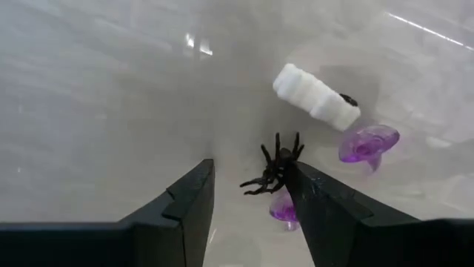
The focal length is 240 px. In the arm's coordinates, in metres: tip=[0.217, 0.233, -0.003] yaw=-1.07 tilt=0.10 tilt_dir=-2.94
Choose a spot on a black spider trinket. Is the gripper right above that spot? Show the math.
Black spider trinket: at (273, 172)
Spot straight below the gripper: (258, 173)
Offset right in the picture ≈ 0.006 m
Offset up in the picture ≈ 0.001 m
Picture right, in the arm's axes = (cos(yaw), sin(yaw)) = (cos(-1.07), sin(-1.07)) = (0.480, -0.877)
Picture up, in the arm's axes = (-sin(yaw), cos(yaw)) = (0.877, 0.480)
Move = offset right * picture right + offset up * picture up = 0.006 * (0.480, -0.877) + 0.001 * (0.877, 0.480) = (0.004, -0.005) m
Target = tip + move = (0.217, 0.233) + (0.004, -0.005) = (0.221, 0.228) m
Length of the move = sqrt(0.004^2 + (-0.005)^2) = 0.006 m
Lined up (within 0.02 m)? 0.006 < 0.02, so yes
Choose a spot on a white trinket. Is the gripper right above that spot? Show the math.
White trinket: at (315, 94)
Spot straight below the gripper: (258, 173)
Offset right in the picture ≈ 0.018 m
Offset up in the picture ≈ 0.041 m
Picture right, in the arm's axes = (cos(yaw), sin(yaw)) = (cos(-1.07), sin(-1.07)) = (0.480, -0.877)
Picture up, in the arm's axes = (-sin(yaw), cos(yaw)) = (0.877, 0.480)
Move = offset right * picture right + offset up * picture up = 0.018 * (0.480, -0.877) + 0.041 * (0.877, 0.480) = (0.045, 0.004) m
Target = tip + move = (0.217, 0.233) + (0.045, 0.004) = (0.262, 0.237) m
Length of the move = sqrt(0.045^2 + 0.004^2) = 0.045 m
Lined up (within 0.02 m)? 0.045 >= 0.02, so no
